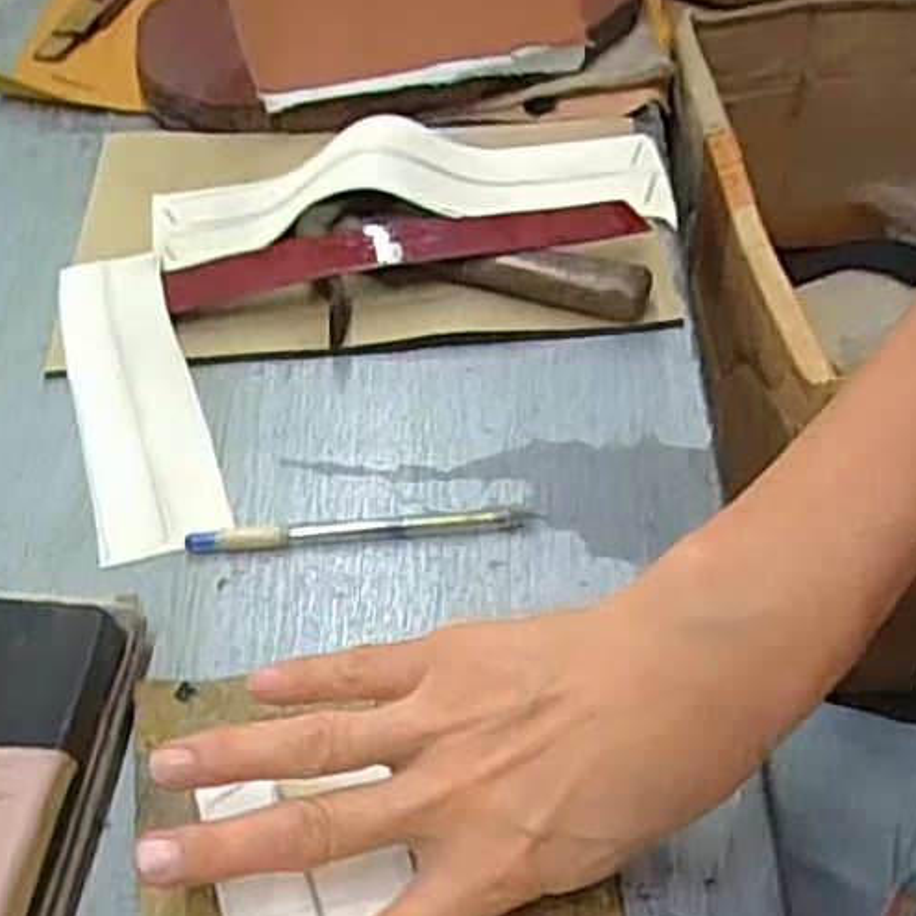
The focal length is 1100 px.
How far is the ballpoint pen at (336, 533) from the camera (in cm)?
44.6
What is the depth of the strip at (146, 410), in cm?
50.2
